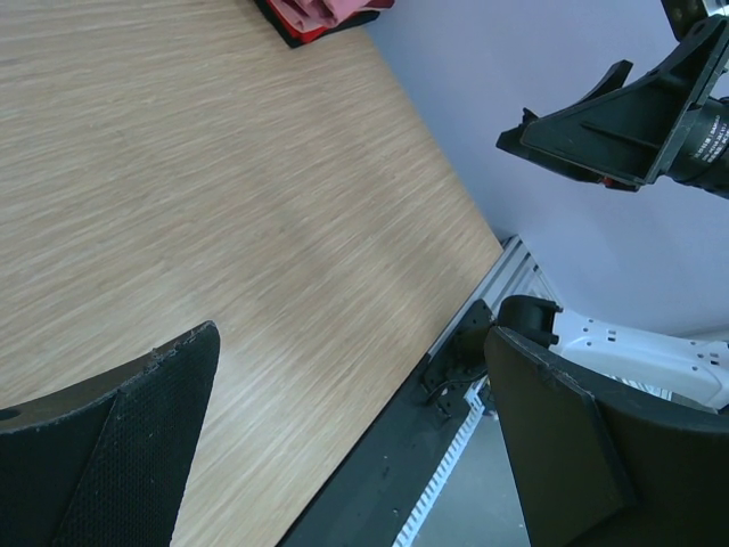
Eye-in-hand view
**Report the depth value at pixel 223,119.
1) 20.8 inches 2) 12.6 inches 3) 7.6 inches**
1

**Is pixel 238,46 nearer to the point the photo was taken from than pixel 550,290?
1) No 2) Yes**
2

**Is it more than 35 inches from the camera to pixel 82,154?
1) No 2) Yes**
1

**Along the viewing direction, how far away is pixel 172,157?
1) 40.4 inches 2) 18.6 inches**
2

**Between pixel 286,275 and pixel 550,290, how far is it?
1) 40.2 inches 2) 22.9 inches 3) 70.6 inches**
2

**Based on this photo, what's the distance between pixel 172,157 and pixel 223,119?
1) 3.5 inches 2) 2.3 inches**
1

